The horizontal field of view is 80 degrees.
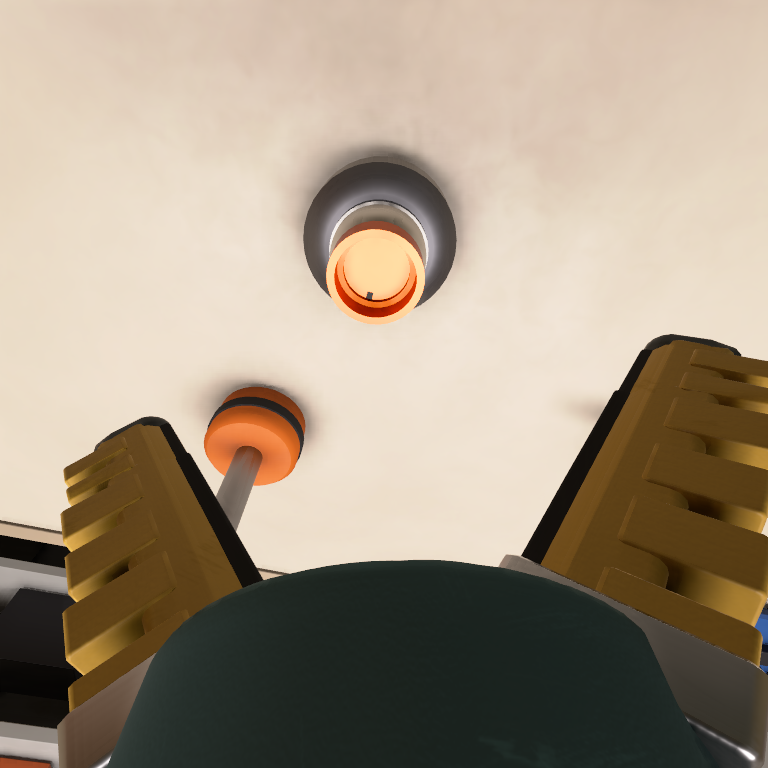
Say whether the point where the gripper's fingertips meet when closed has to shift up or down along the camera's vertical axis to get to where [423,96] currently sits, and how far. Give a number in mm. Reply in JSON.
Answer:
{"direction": "up", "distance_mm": 211}

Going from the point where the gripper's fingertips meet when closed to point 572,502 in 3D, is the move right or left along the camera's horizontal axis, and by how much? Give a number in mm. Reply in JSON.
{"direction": "right", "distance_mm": 25}

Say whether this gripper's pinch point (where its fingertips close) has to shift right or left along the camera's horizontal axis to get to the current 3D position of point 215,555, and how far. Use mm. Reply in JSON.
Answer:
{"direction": "left", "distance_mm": 32}

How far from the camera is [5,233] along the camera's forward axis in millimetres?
377

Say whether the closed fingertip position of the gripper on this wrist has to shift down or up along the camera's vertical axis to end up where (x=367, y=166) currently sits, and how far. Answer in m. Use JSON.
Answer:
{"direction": "up", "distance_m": 0.161}

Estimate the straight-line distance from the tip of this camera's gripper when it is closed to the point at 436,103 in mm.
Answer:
290

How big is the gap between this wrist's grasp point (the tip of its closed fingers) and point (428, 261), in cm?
24.4

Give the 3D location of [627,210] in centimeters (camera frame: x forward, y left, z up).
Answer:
(35.3, -19.0, 13.5)

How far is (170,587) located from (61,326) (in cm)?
45.4

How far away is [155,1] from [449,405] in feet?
1.253

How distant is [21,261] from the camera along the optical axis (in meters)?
0.390

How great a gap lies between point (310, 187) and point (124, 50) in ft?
0.480

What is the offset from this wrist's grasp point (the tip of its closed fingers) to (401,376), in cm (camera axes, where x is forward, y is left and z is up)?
(32.6, -1.3, 1.8)

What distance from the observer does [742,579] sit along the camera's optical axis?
2.09 inches

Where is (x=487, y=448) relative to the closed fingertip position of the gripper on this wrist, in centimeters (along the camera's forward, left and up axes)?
(37.3, -10.8, -5.9)

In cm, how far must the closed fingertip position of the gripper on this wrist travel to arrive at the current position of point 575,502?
5.5

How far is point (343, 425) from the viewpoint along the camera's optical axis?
0.479 m

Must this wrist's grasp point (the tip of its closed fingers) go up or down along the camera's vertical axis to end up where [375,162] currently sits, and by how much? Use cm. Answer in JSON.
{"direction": "up", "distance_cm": 16.4}

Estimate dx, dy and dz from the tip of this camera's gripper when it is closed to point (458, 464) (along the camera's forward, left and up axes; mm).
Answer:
(387, -79, -79)

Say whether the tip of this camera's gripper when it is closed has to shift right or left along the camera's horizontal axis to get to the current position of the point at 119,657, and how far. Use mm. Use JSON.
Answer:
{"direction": "left", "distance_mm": 39}
